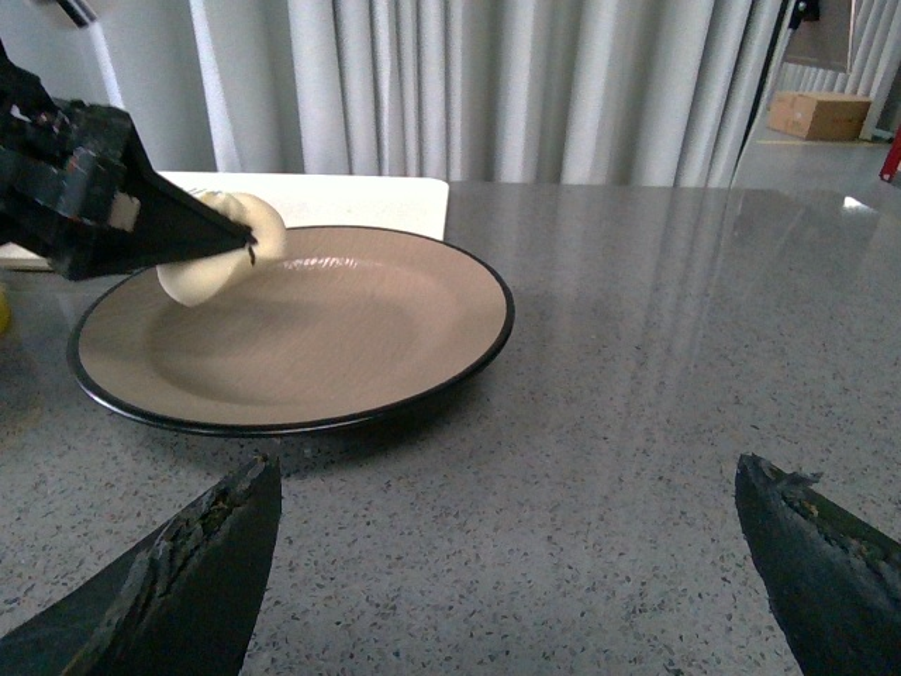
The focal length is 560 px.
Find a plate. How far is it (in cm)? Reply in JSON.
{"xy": [325, 345], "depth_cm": 32.5}
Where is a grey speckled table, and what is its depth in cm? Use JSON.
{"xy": [676, 366], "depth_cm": 34.4}
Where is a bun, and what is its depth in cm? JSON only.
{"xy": [230, 258], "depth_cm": 28.4}
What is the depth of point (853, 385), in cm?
33.0
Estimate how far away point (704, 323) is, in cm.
39.6
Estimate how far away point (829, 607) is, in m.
0.078
